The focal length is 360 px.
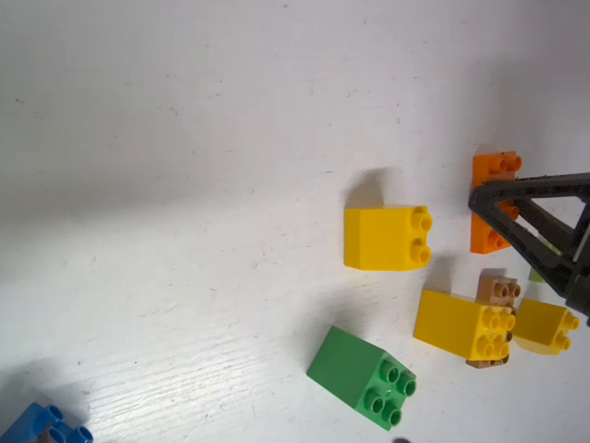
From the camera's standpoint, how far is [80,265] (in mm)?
135

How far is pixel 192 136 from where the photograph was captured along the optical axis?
0.161m

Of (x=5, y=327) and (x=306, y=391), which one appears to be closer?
(x=5, y=327)

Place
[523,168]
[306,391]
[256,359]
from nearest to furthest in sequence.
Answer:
[256,359] < [306,391] < [523,168]

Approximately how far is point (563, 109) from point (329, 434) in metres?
0.296

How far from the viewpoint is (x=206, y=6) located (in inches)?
6.36

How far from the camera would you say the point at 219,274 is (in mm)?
173

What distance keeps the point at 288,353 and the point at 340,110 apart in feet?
0.420

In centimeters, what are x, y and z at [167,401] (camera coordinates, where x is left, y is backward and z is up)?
(6.2, -16.1, -8.2)

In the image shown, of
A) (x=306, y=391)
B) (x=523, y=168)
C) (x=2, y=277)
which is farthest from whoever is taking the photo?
(x=523, y=168)

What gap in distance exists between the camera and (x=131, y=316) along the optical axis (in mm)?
148

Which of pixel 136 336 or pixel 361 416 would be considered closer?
pixel 136 336

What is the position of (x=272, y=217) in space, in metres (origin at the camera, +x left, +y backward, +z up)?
(0.013, -0.189, 0.001)

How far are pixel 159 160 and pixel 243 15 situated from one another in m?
0.074

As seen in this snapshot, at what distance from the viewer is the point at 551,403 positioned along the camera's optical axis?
1.280 ft

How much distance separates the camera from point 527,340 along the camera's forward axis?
323mm

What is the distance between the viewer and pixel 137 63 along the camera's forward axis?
0.476 feet

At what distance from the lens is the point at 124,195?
14.4 cm

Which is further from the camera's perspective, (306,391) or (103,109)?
(306,391)

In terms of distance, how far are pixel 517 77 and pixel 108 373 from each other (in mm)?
320

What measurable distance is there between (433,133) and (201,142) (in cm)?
15.6

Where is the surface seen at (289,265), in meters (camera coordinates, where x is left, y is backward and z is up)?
(0.004, -0.198, -0.022)

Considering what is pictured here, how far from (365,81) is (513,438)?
327 mm
